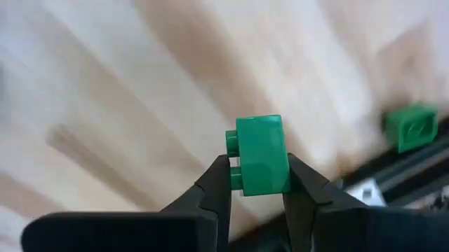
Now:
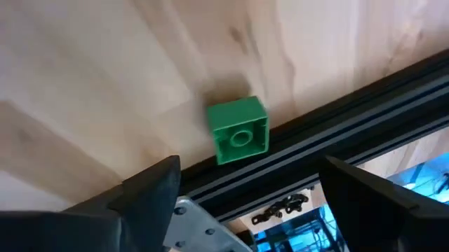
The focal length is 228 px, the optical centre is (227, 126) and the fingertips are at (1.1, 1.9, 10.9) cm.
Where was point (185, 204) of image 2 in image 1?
[372, 187]
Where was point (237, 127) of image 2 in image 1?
[412, 122]
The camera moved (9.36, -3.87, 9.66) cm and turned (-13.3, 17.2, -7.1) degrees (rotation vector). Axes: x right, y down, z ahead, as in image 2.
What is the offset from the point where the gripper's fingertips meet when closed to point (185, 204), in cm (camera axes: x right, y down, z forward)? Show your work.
In image 1: (372, 187)
Lens distortion: small
Without the rotation = (372, 187) rotated by (13.3, -17.2, 7.1) degrees = (282, 139)
Shift in x = 282 - 185 = 97 px
Pixels from centre = 282 - 227 = 55 px
Depth = (focal length * move right - pixels from centre * move ahead) / shift = (228 * 9.36 - 55 * 9.66) / 97 = (2134.08 - 531.3) / 97 = 1602.78 / 97 = 16.5 cm
Right of the camera = (x - centre x) * depth / focal length = (185 - 227) * 16.5 / 228 = -3.0 cm
Down from the camera = (y - centre y) * depth / focal length = (204 - 126) * 16.5 / 228 = 5.6 cm
From the fingertips = (right, down, depth) - fingertips = (-3.0, 5.6, 16.5) - (1.1, 1.9, 10.9) = (-4.1, 3.7, 5.6) cm
Between the fingers? no
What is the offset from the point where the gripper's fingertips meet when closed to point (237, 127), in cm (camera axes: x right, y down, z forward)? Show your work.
In image 1: (412, 122)
Lens distortion: small
Without the rotation = (412, 122) rotated by (13.3, -17.2, 7.1) degrees = (323, 89)
Shift in x = 323 - 237 = 86 px
Pixels from centre = 323 - 227 = 96 px
Depth = (focal length * move right - pixels from centre * move ahead) / shift = (228 * 9.36 - 96 * 9.66) / 86 = (2134.08 - 927.36) / 86 = 1206.72 / 86 = 14.0 cm
Right of the camera = (x - centre x) * depth / focal length = (237 - 227) * 14.0 / 228 = 0.6 cm
Down from the camera = (y - centre y) * depth / focal length = (127 - 126) * 14.0 / 228 = 0.1 cm
From the fingertips = (right, down, depth) - fingertips = (0.6, 0.1, 14.0) - (1.1, 1.9, 10.9) = (-0.5, -1.8, 3.1) cm
Between the fingers? no
